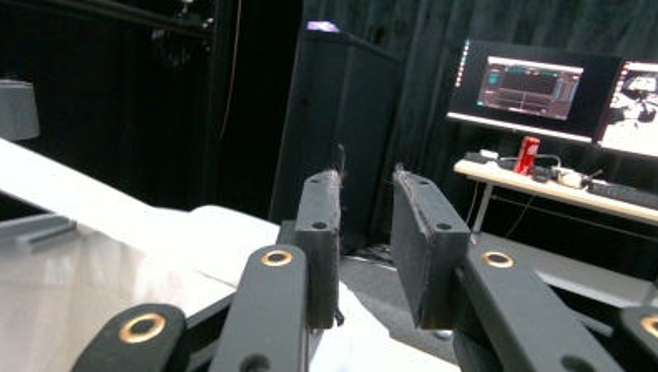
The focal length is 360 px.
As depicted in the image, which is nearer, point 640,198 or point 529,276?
point 529,276

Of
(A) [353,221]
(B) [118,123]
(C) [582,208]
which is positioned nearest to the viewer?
(B) [118,123]

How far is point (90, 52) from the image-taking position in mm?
1034

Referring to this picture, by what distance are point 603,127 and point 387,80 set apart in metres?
0.946

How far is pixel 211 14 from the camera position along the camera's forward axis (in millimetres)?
1288

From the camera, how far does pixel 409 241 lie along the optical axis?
8.9 centimetres

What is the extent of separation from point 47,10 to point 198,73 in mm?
506

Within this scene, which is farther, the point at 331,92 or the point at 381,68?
the point at 381,68

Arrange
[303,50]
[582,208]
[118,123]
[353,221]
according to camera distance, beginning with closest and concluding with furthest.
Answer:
[118,123] → [303,50] → [582,208] → [353,221]

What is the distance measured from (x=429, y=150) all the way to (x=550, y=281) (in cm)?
86.7

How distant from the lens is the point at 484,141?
183.1cm

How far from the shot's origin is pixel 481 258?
0.232ft

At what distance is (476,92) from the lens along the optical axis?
1617mm

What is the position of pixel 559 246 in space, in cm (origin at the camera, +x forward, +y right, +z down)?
(163.2, 106.4, 28.0)

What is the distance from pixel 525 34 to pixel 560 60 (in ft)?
1.012

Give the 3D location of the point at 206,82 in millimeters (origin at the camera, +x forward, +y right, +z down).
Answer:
(1354, -453, -386)

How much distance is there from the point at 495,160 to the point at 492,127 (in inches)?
9.67

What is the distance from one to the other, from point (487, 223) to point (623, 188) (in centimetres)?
58.2

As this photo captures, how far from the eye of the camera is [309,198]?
0.296 ft

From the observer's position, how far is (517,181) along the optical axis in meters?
1.268

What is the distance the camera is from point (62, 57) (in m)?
0.972

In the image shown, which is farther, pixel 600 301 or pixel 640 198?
pixel 600 301

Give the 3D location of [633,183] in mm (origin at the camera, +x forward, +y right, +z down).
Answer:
(1517, 1316, -11)
